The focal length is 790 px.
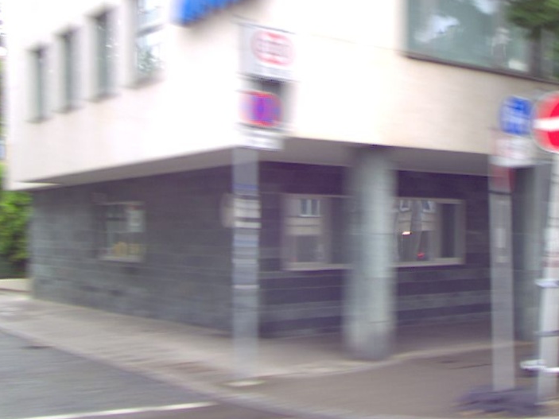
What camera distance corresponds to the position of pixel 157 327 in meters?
14.7

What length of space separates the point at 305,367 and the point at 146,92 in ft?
18.0

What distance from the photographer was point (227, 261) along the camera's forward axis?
14169mm

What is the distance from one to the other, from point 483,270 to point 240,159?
5.91 m

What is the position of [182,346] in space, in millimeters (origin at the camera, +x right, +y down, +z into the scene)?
(-1517, 2068, 12368)

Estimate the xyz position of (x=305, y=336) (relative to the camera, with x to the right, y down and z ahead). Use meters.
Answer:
(0.45, 2.07, 13.18)

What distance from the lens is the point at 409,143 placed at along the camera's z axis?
446 inches

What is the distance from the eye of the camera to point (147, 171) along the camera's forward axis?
16.9 meters

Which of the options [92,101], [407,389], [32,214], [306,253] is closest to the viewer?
[407,389]

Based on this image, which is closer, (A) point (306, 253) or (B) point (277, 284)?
(B) point (277, 284)

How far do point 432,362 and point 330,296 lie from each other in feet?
12.2

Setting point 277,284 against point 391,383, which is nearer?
point 391,383

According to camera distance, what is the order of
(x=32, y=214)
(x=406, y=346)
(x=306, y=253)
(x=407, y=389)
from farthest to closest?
(x=32, y=214) → (x=306, y=253) → (x=406, y=346) → (x=407, y=389)

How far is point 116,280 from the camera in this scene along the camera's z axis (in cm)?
1835

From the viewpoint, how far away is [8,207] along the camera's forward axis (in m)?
29.8

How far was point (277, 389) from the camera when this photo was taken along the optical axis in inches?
348

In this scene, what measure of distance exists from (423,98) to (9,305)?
13457 millimetres

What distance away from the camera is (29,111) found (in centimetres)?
1852

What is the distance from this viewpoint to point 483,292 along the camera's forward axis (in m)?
16.4

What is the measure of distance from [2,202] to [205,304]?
1766cm

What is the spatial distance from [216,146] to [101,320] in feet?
20.1

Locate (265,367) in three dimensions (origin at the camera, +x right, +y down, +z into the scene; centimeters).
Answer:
(-19, 202, 1038)

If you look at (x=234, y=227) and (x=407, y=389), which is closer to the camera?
(x=407, y=389)
